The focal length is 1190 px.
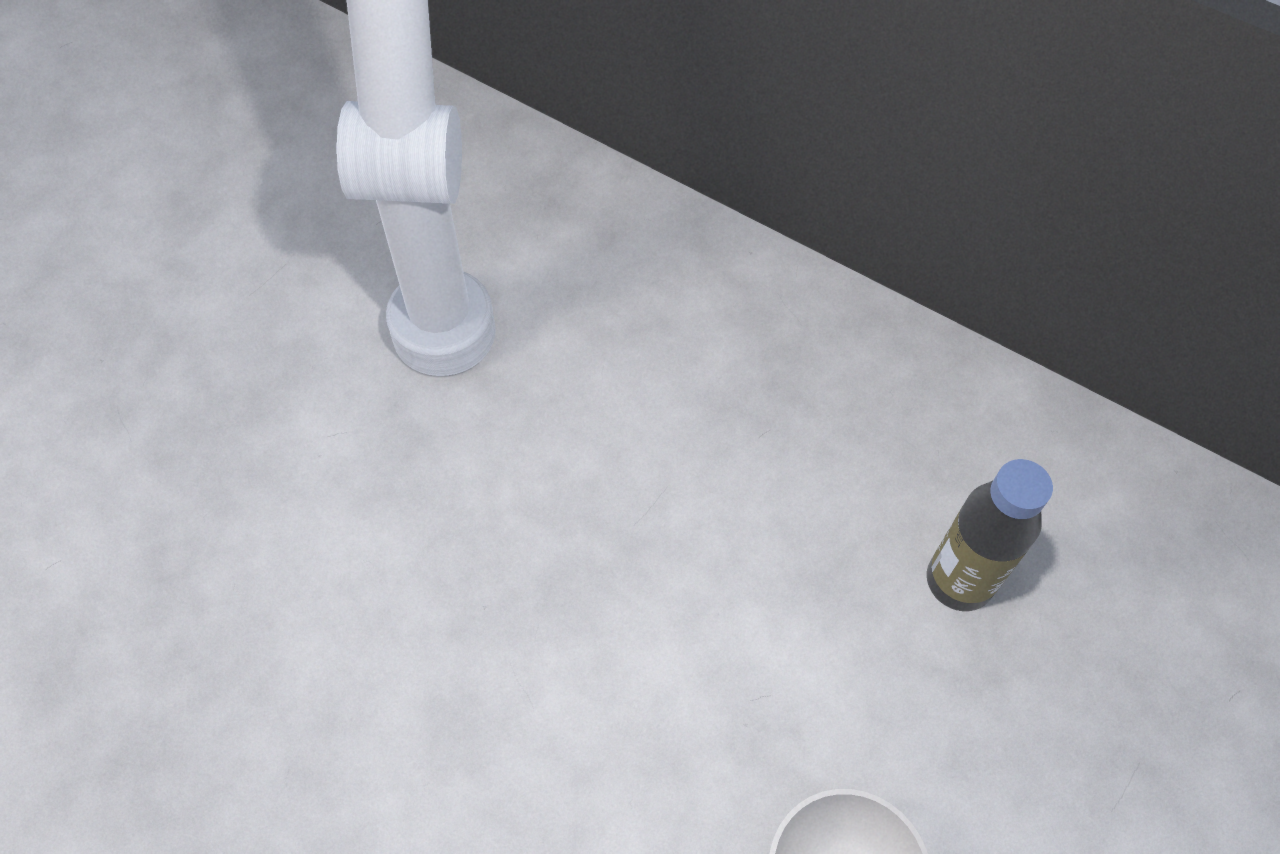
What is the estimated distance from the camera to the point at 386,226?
716mm

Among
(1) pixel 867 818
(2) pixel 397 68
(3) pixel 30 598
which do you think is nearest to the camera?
(2) pixel 397 68

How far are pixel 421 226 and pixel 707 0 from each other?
235mm

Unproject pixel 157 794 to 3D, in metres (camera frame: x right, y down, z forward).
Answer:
(-0.280, 0.213, 0.690)

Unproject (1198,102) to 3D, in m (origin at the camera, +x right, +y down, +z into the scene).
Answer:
(0.288, -0.168, 0.613)

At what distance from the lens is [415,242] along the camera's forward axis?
28.28 inches

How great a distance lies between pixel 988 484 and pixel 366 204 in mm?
508

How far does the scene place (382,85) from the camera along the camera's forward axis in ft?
2.084

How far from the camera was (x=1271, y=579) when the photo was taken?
76.4cm

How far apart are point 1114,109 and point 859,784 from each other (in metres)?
0.407

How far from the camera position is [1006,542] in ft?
2.170

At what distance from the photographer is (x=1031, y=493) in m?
0.638

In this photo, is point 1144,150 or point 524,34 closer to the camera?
point 1144,150

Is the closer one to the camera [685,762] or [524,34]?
[685,762]

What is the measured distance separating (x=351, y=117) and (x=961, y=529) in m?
0.415

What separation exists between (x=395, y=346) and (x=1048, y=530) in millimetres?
457

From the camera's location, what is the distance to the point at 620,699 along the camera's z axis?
2.364 ft

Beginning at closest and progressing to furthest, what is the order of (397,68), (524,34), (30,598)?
(397,68), (30,598), (524,34)

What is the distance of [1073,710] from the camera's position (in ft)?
2.365

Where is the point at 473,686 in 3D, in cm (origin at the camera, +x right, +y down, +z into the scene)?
(-10.1, 15.8, 72.3)

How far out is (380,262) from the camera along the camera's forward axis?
876mm

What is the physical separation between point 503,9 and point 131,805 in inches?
23.34
